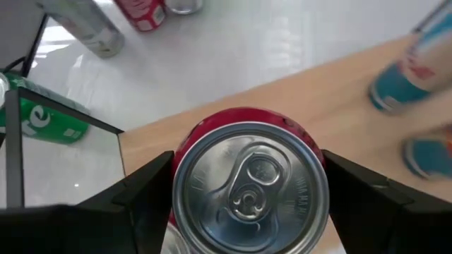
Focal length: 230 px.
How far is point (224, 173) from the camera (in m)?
0.081
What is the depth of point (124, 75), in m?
0.367
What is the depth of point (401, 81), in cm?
20.9
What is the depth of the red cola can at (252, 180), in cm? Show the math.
True size ≈ 5.4 cm
Endpoints: (174, 180), (326, 180)
Apparent size = 326 − 174 = 152 px
Distance = focal length × true size ÷ apparent size = 230 × 5.4 ÷ 152 = 8.2 cm
